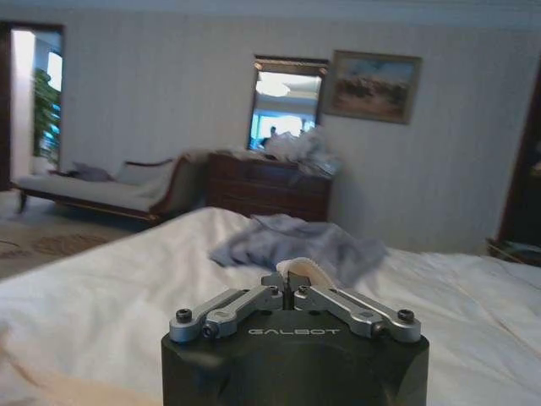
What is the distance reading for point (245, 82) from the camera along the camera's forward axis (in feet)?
11.29

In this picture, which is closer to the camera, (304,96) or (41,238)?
(41,238)

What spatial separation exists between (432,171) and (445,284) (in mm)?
2442

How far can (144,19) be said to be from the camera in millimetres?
3601

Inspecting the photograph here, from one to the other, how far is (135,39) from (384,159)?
298.6 centimetres

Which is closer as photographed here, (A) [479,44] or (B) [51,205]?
(A) [479,44]

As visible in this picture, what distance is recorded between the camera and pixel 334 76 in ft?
10.62

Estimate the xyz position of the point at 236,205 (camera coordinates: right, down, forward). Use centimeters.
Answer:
(-28.2, 0.5, 309.6)

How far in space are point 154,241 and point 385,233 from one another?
2.76m

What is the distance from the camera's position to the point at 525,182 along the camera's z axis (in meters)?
2.85

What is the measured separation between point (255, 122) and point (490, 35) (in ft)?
7.42

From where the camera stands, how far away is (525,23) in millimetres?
2848

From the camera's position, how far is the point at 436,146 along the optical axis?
312.1cm

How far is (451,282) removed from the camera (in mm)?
1055

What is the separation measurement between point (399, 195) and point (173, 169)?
2.16 m

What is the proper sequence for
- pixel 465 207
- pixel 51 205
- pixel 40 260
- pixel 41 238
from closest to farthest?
pixel 40 260 < pixel 41 238 < pixel 465 207 < pixel 51 205

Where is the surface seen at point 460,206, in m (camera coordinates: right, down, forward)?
(1.847, 0.013, 3.135)

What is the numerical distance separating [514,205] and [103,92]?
439.0cm

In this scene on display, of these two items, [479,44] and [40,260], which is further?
[479,44]

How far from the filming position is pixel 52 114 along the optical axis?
5.05 m

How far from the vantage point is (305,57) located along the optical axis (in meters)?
3.21

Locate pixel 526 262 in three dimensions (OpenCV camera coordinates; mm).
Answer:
(1290, 284, 1628)

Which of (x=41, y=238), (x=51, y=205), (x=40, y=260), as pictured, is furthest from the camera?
(x=51, y=205)
